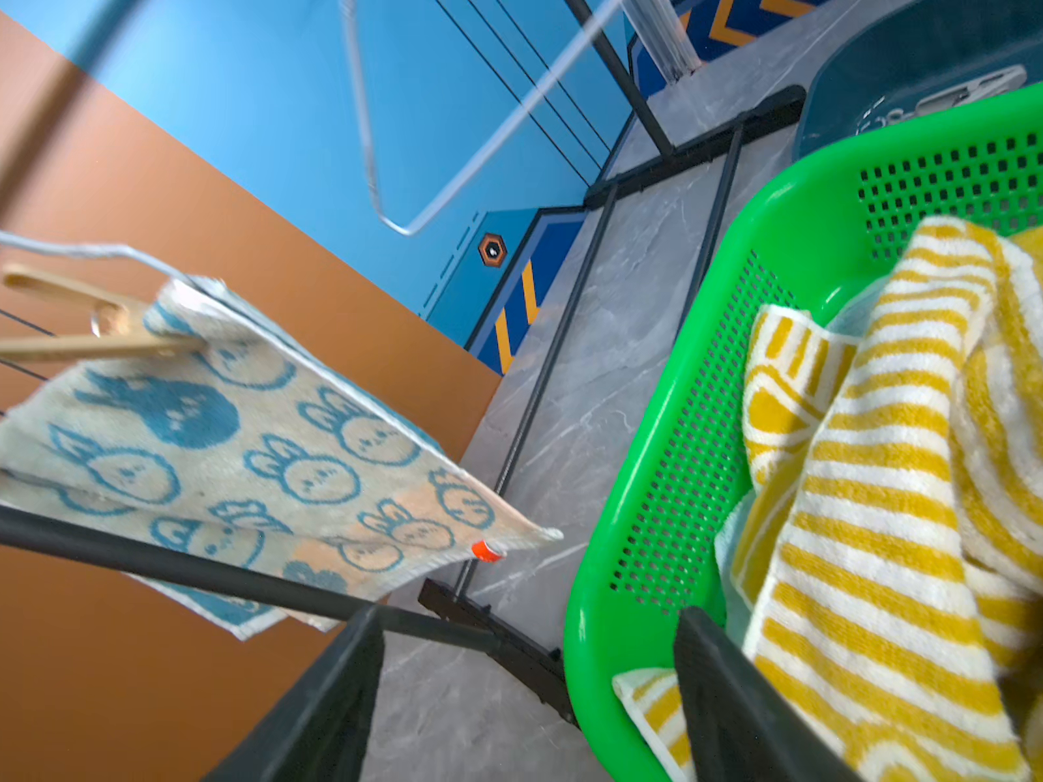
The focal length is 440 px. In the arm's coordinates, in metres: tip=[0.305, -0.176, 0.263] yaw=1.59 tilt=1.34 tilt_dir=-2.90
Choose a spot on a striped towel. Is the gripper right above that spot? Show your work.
Striped towel: pixel (951, 565)
Going straight down, the gripper lands at: (864, 757)
Offset right in the image ≈ 0.075 m
Offset up in the image ≈ 0.029 m
Image right, in the arm's axes = (cos(yaw), sin(yaw)) = (cos(1.59), sin(1.59)) = (-0.019, 1.000)
Image up, in the arm's axes = (-sin(yaw), cos(yaw)) = (-1.000, -0.019)
Move = offset right × image right + offset up × image up = 0.075 × (-0.019, 1.000) + 0.029 × (-1.000, -0.019) = (-0.030, 0.074) m
Goal = tip + move = (0.305, -0.176) + (-0.030, 0.074) = (0.275, -0.102) m
Distance to move = √((-0.030)² + 0.074²) = 0.080 m
Lined up (within 0.02 m)? 0.080 ≥ 0.02, so no
